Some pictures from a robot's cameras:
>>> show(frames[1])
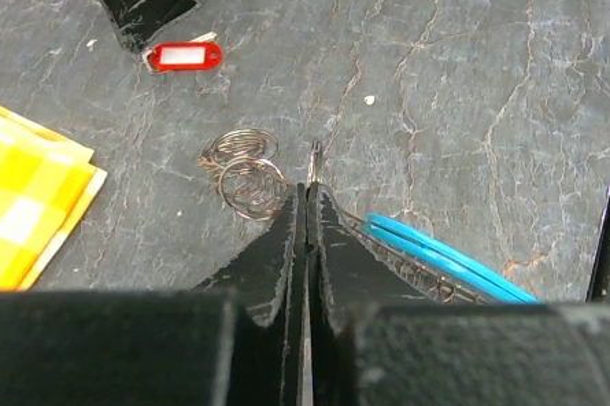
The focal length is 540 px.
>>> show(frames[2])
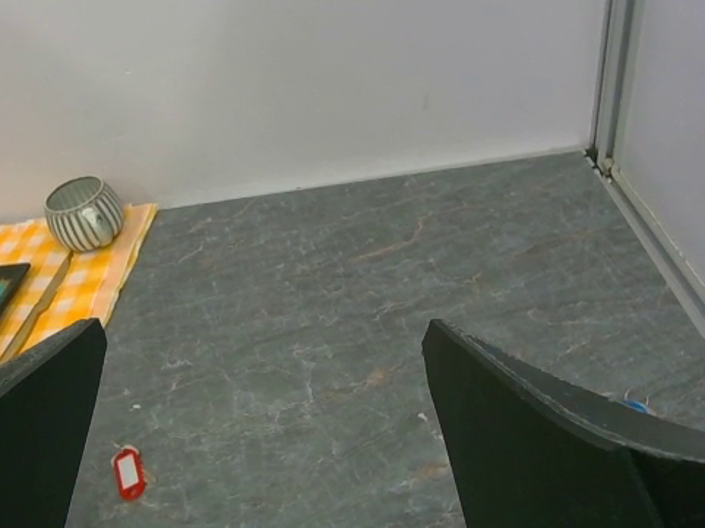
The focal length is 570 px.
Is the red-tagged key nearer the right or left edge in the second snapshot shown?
left
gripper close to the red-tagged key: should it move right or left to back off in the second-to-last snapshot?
right
